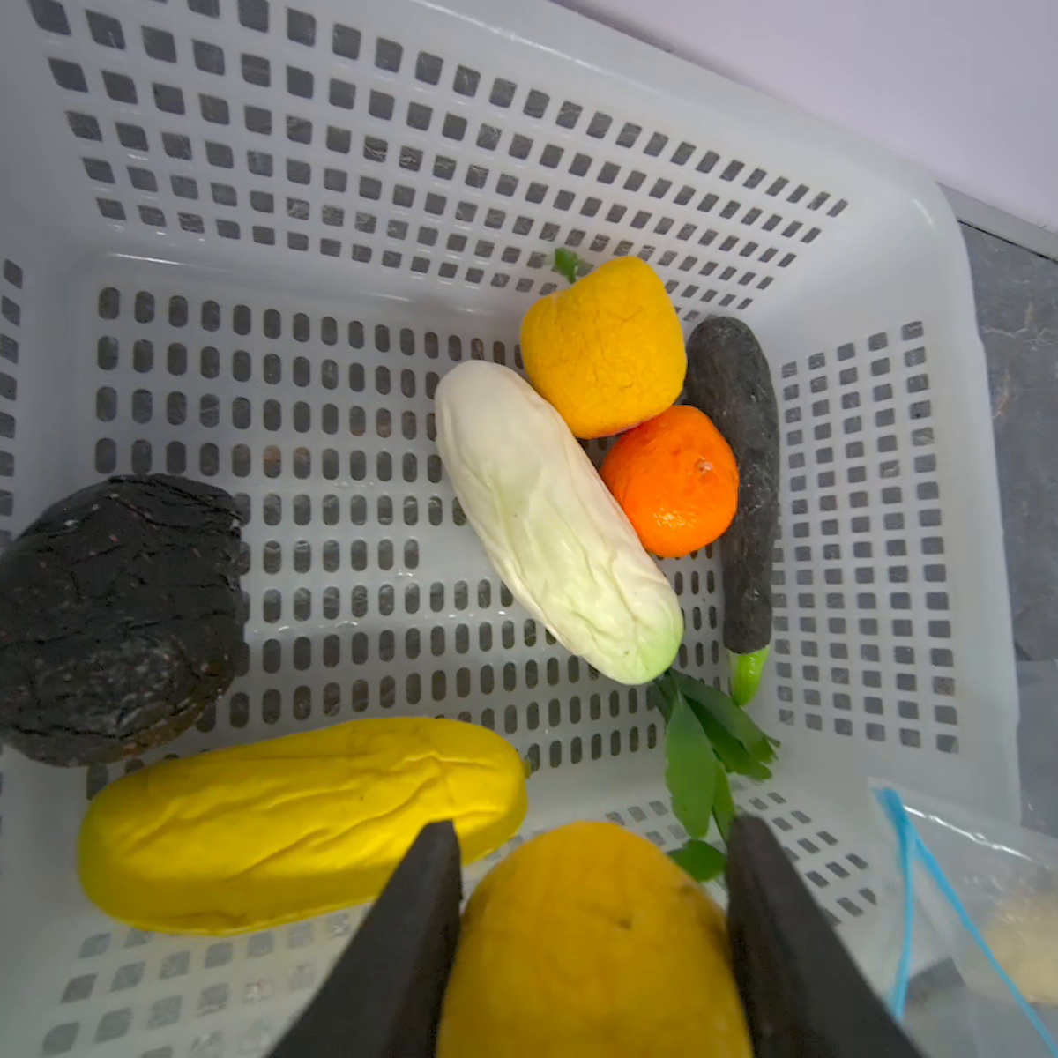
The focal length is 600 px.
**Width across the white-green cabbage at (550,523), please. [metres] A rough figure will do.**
Best guess: 0.05 m.

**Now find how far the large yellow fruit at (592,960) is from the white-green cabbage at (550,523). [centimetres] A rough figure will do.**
Close to 14 cm.

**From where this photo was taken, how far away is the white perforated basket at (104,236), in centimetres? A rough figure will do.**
It's about 19 cm away.

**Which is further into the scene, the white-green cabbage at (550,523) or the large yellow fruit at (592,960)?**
I think the white-green cabbage.

